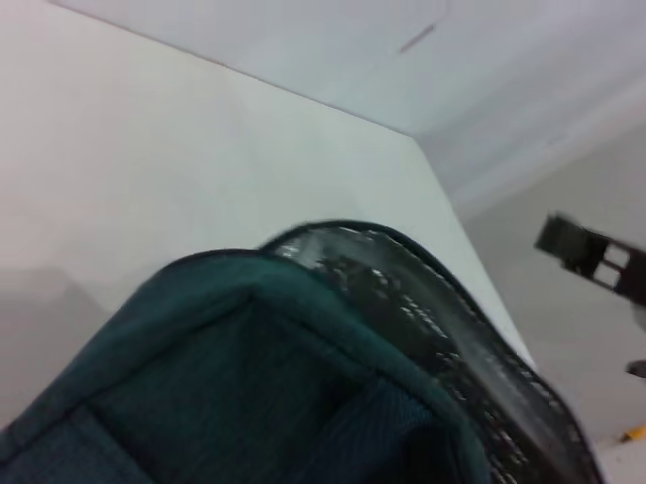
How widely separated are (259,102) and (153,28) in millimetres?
134

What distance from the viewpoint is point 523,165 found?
1.353 metres

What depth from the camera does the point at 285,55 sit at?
1.893 feet

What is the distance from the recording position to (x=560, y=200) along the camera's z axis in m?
1.523

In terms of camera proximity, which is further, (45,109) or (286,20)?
(286,20)

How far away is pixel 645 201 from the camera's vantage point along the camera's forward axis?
1444 mm

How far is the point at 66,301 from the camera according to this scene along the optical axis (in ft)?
1.029

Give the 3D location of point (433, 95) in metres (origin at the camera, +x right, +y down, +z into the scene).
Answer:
(0.151, -0.194, 0.800)

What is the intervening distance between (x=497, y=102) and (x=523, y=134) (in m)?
0.237

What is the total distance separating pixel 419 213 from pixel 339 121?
164 millimetres

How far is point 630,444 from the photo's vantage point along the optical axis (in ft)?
4.900

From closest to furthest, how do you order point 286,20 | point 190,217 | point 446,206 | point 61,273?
point 61,273 < point 190,217 < point 286,20 < point 446,206

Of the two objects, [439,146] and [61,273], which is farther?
[439,146]

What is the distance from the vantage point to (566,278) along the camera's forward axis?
5.036 feet

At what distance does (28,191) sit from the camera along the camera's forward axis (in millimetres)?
327

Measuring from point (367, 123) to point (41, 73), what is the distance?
1.563ft

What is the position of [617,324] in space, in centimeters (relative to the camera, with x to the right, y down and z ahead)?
(72.5, 19.3, 149.9)

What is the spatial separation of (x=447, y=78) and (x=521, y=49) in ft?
0.329

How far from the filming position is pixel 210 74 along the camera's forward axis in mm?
532

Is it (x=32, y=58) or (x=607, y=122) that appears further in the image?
(x=607, y=122)

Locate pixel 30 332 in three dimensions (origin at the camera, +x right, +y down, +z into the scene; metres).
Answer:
(-0.134, 0.041, 0.291)

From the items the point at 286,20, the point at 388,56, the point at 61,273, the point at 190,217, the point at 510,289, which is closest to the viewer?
the point at 61,273

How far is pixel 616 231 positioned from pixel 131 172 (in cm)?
136.2
